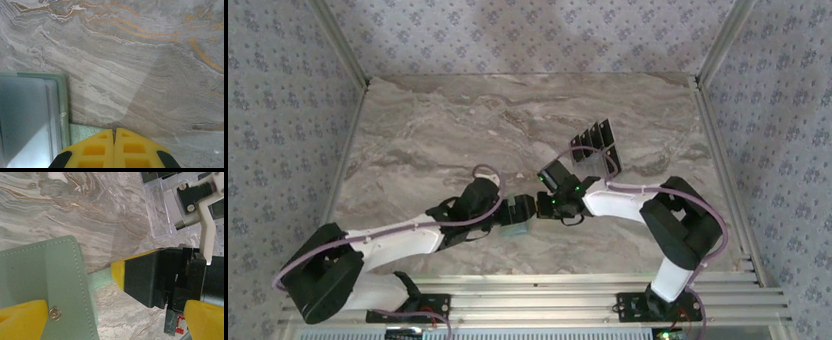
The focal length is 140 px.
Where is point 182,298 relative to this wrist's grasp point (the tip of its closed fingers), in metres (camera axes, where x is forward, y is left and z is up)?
(0.011, -0.051, 0.003)

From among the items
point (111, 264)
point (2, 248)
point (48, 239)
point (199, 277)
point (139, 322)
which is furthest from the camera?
point (139, 322)

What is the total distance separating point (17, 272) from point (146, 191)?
248mm

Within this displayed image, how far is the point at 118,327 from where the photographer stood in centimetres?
18.9

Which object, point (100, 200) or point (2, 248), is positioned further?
point (100, 200)

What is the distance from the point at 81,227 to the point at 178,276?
0.122 metres

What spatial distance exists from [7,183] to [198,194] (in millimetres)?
171

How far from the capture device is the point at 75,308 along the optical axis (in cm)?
14.3

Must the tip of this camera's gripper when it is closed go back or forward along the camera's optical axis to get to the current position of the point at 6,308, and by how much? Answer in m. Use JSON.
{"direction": "back", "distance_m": 0.017}

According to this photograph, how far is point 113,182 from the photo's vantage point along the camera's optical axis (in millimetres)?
211

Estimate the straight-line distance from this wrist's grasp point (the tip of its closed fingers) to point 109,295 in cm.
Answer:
9.5

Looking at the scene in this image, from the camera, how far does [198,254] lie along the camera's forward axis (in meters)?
0.113

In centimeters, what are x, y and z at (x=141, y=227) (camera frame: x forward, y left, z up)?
(24.2, -4.8, 5.1)

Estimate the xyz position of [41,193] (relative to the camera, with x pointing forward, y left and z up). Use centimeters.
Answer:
(14.4, 7.7, 6.6)

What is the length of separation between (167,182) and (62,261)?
24.0 centimetres

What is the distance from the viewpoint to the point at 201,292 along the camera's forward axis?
0.097 metres

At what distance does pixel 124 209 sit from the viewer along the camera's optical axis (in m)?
0.220

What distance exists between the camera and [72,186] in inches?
6.60

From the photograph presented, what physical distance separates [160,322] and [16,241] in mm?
251

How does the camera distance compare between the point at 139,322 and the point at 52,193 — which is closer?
the point at 52,193

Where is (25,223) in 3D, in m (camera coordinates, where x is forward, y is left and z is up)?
(0.133, 0.086, 0.032)

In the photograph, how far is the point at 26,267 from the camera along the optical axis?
0.440ft

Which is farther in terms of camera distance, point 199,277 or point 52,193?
point 52,193

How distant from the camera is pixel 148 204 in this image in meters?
0.260

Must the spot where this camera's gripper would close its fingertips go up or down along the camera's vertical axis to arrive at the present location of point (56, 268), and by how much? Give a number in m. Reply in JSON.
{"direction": "up", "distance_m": 0.022}

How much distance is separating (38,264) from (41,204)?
0.063 m

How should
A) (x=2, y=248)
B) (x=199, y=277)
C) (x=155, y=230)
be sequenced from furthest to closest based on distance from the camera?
1. (x=155, y=230)
2. (x=2, y=248)
3. (x=199, y=277)
